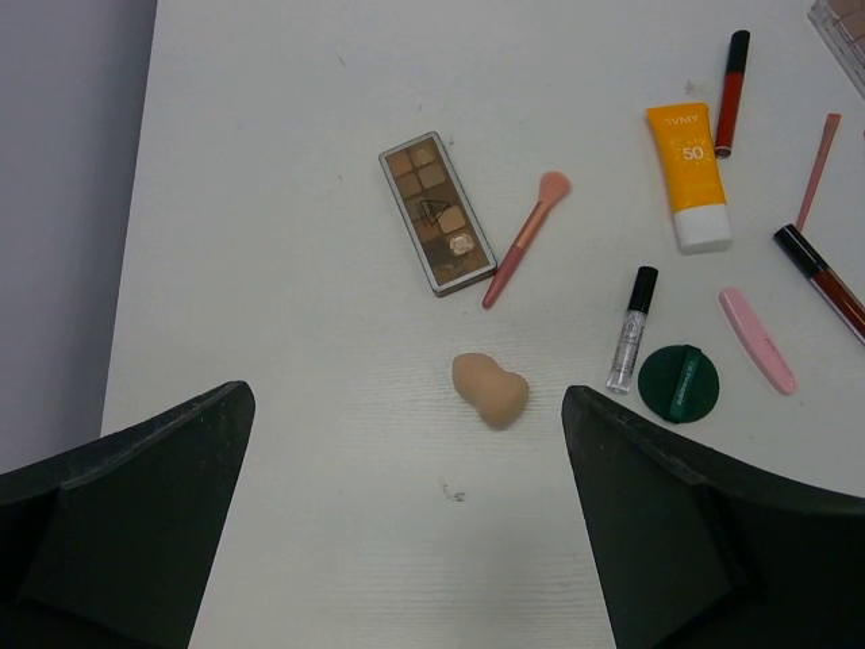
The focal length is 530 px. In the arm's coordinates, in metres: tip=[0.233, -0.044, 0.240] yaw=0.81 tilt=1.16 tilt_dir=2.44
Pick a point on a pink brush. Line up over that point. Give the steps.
Pink brush: at (554, 189)
Going straight down, the gripper lands at: (466, 447)
Gap right in the picture ≈ 0.071 m
Gap up in the picture ≈ 0.188 m
Picture right, in the arm's axes = (cos(yaw), sin(yaw)) = (cos(0.81), sin(0.81)) = (0.689, 0.724)
Picture up, in the arm's axes = (-sin(yaw), cos(yaw)) = (-0.724, 0.689)
Move = gap right × picture right + gap up × picture up = 0.071 × (0.689, 0.724) + 0.188 × (-0.724, 0.689) = (-0.087, 0.181) m
Goal = tip + move = (0.233, -0.044) + (-0.087, 0.181) = (0.146, 0.137) m
Distance to move = √((-0.087)² + 0.181²) = 0.201 m
Lined up before the move (within 0.02 m)? 0.201 ≥ 0.02, so no
